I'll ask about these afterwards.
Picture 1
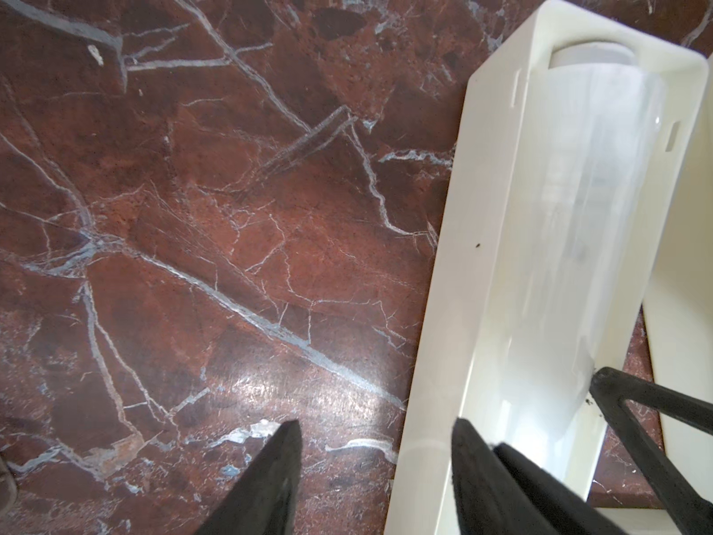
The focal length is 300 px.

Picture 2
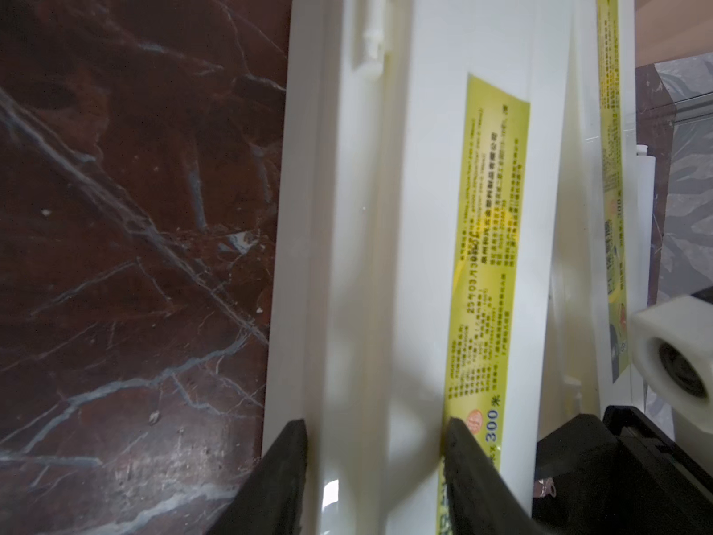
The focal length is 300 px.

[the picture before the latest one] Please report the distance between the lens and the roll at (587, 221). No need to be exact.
The estimated depth of the roll at (587, 221) from the camera is 5 inches.
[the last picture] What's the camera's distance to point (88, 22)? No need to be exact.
Measured from the camera, point (88, 22) is 5 inches away.
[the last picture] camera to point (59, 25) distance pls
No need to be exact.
Point (59, 25) is at a depth of 4 inches.
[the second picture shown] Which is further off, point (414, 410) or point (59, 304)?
Depth comparison of point (414, 410) and point (59, 304): the farther is point (59, 304).
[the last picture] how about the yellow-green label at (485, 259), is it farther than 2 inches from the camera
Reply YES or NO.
YES
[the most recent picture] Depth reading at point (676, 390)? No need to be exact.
The estimated depth of point (676, 390) from the camera is 4 inches.
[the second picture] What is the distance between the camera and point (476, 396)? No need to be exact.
The photo places point (476, 396) at a depth of 4 inches.
